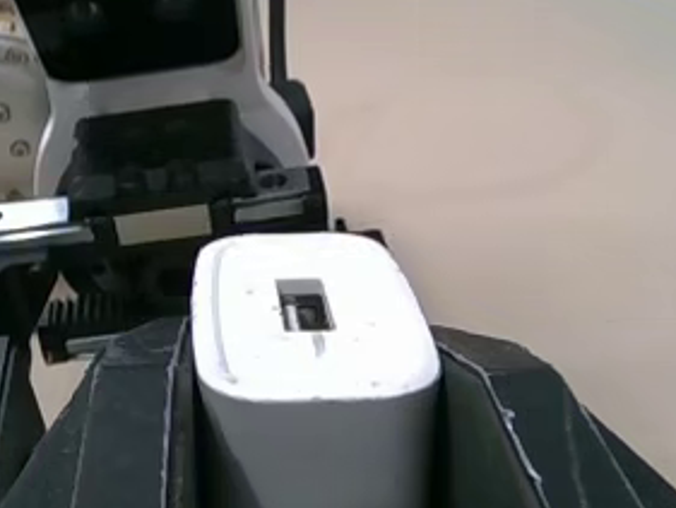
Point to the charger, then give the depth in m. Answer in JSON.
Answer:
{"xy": [313, 473], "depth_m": 0.083}

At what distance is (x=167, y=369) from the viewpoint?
0.08 metres

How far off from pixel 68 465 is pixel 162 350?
2.0 cm

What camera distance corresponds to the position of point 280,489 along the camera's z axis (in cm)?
8.3

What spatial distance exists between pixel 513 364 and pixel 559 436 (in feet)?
0.04

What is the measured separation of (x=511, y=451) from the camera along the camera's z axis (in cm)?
7.2

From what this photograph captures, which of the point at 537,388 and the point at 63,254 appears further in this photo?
the point at 63,254

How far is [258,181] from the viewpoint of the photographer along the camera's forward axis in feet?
0.59

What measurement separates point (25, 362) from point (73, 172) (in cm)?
3.7

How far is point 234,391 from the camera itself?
0.08 metres

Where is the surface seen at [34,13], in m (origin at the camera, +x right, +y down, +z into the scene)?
(-0.052, -0.041, 0.159)

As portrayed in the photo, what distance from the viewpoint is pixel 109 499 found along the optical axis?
6.4 cm

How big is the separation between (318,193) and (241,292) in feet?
0.27

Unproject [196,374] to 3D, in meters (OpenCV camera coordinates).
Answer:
(-0.013, 0.011, 0.084)

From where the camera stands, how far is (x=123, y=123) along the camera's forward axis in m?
0.18

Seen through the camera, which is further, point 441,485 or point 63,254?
point 63,254

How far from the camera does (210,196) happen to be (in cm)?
17.0
